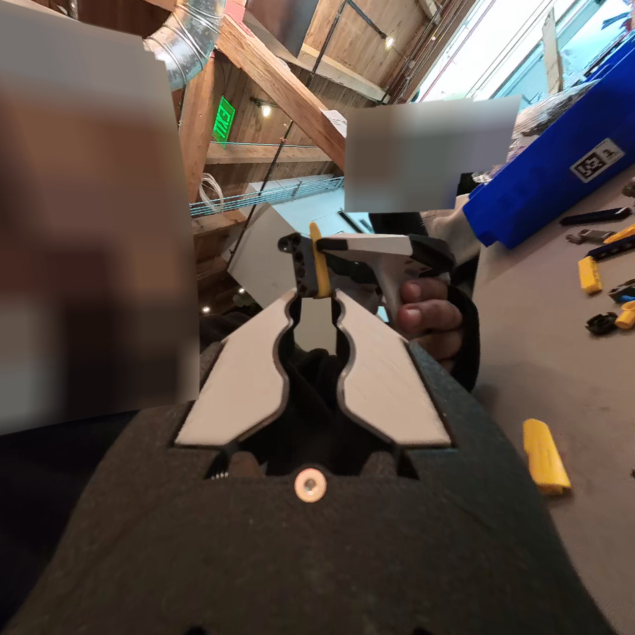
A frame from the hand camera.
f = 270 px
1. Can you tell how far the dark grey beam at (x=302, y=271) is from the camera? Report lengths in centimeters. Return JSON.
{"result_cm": 13.9}
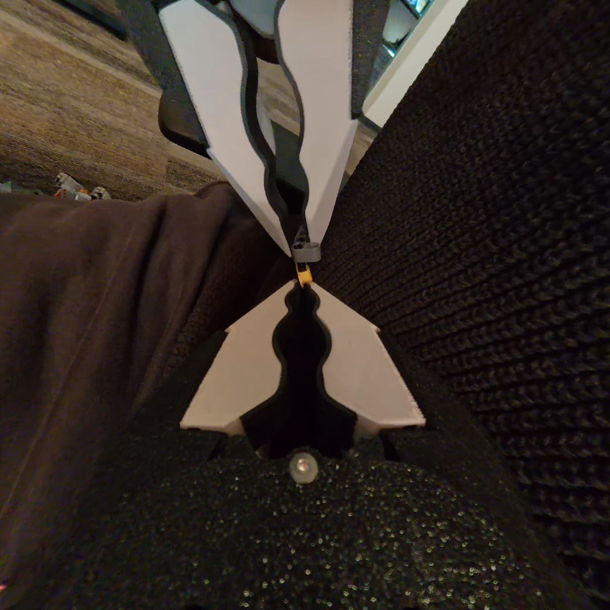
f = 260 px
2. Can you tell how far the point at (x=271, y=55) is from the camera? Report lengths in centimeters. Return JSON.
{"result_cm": 13.3}
